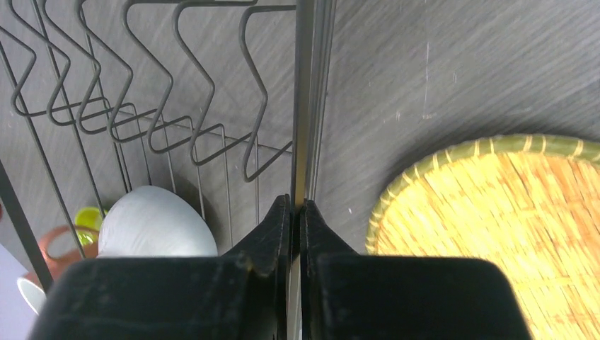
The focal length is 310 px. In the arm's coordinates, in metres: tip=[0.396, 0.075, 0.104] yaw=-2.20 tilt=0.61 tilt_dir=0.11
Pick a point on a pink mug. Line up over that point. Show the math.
Pink mug: at (27, 282)
Going straight down, the gripper lands at: (350, 146)
Gap right in the image ≈ -0.317 m
Gap up in the image ≈ -0.173 m
Image right, in the arm's axes = (cos(yaw), sin(yaw)) = (cos(-2.20), sin(-2.20)) = (-0.589, -0.808)
Image up, in the arm's axes = (-sin(yaw), cos(yaw)) = (0.808, -0.589)
Move = gap right * image right + gap up * image up = -0.317 * (-0.589, -0.808) + (-0.173) * (0.808, -0.589) = (0.047, 0.358) m
Target = tip + move = (0.396, 0.075) + (0.047, 0.358) = (0.443, 0.433) m
Distance to move = sqrt(0.047^2 + 0.358^2) = 0.361 m
Lined up to begin with (within 0.02 m)? 0.361 >= 0.02, so no
